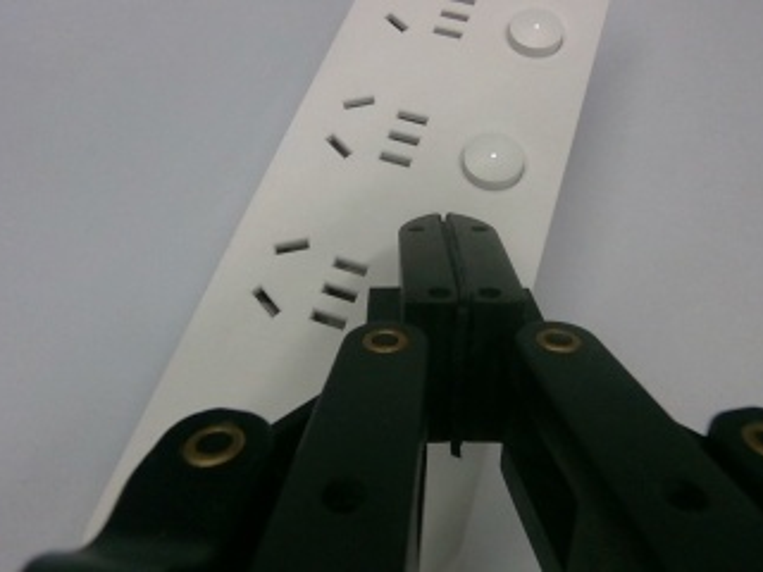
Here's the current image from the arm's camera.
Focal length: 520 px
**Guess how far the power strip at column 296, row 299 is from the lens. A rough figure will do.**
12 cm

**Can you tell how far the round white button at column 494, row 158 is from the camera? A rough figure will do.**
12 cm

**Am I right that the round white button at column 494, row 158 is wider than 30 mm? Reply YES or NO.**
NO

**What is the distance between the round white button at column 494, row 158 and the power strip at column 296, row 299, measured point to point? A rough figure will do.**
6 cm

